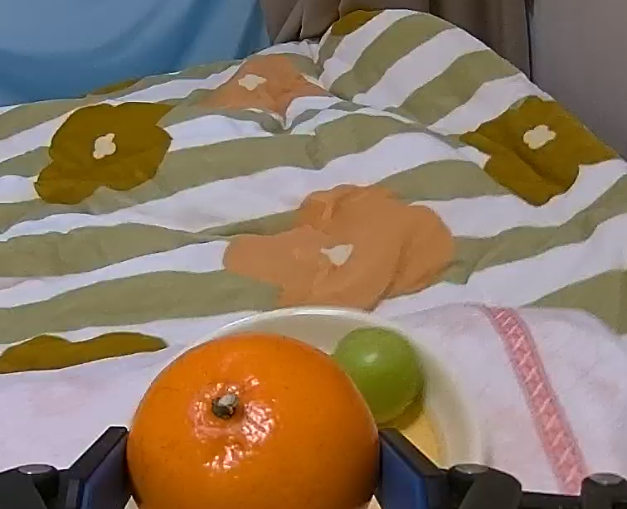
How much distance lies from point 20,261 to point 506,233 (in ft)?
2.15

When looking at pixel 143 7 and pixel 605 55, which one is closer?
pixel 605 55

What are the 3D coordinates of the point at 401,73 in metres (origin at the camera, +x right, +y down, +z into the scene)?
(0.159, -0.319, 1.056)

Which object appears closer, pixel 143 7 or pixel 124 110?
pixel 124 110

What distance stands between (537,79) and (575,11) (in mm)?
281

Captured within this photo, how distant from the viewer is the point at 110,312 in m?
0.72

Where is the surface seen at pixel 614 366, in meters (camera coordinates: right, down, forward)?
(0.185, 0.065, 0.343)

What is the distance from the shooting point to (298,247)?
76.5 centimetres

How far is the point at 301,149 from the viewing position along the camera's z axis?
88.0 cm

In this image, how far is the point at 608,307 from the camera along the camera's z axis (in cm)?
59.9

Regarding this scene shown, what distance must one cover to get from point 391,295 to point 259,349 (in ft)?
1.91

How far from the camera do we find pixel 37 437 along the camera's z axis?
36.4 centimetres

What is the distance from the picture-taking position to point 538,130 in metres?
0.87

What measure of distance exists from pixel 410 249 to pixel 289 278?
0.15 metres

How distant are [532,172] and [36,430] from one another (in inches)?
28.07

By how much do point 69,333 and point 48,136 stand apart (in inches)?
19.19

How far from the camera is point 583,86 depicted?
3.949 feet

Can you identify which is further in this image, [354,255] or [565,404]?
[354,255]

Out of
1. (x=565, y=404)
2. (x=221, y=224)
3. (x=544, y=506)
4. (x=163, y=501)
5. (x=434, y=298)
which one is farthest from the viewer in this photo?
(x=221, y=224)

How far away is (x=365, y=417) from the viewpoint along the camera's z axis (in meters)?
0.12

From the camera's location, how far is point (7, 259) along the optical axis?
81.3 cm

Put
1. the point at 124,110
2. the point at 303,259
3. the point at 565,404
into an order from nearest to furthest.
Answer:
the point at 565,404 → the point at 303,259 → the point at 124,110

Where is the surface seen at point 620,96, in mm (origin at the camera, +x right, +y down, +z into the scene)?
(603, -312, 1076)
